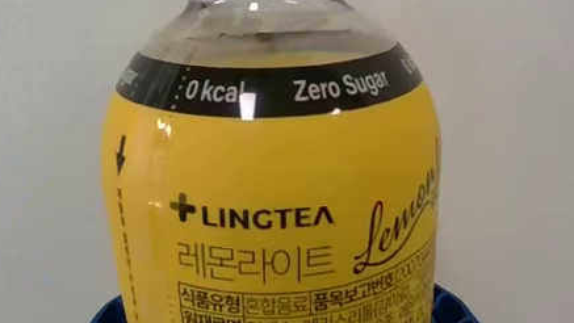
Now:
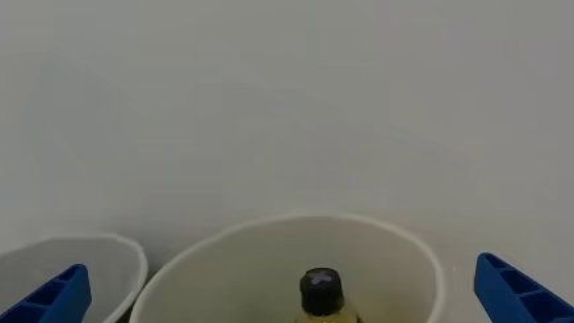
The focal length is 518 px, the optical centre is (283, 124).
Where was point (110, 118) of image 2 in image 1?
out of view
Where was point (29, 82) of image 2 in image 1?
out of view
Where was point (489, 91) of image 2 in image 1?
out of view
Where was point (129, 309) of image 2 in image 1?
out of view
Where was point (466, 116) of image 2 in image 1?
out of view
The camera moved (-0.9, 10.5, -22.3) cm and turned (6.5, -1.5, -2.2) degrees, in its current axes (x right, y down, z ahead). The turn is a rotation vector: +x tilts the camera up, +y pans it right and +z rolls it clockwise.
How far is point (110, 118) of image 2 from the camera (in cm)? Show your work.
Match in image 1: out of view, so can't triangulate
Depth by eye ≈ 46.1 cm
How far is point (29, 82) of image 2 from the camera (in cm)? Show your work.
Match in image 1: out of view, so can't triangulate
Depth by eye ≈ 46.8 cm
